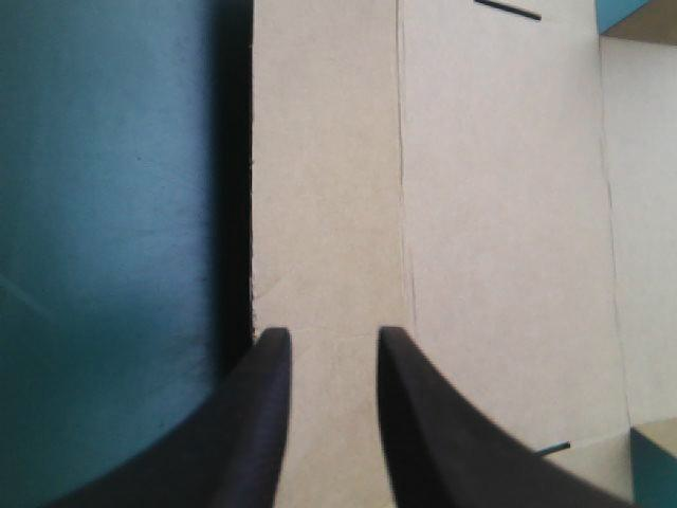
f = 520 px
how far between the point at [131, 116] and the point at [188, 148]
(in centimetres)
2.6 cm

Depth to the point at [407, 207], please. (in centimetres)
28.7 cm

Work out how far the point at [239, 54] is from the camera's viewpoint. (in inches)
9.7 in

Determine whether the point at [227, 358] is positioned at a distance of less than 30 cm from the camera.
yes

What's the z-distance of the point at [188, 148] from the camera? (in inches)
9.2 in

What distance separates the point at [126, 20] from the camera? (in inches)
8.8 in

